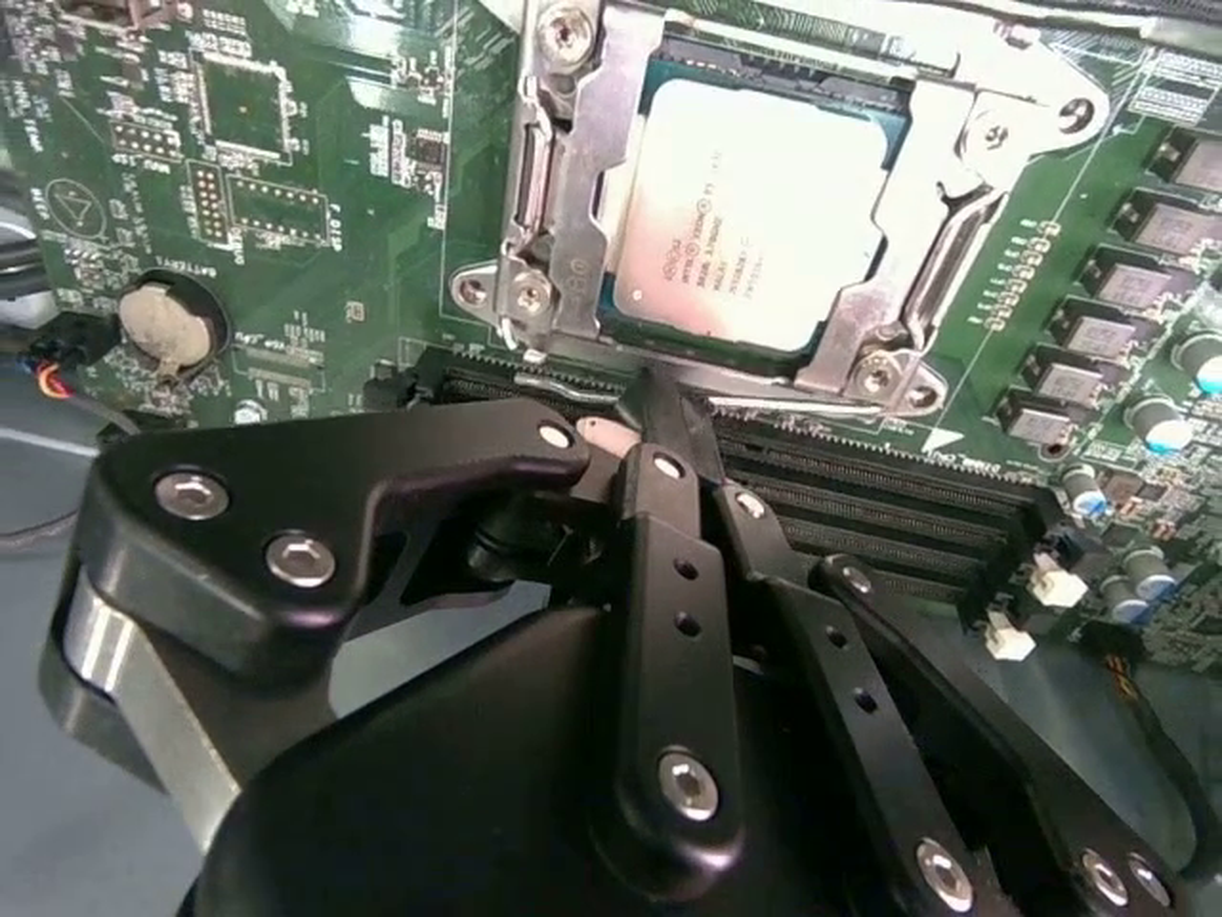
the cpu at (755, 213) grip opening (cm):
4.4
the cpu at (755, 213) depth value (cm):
13.0
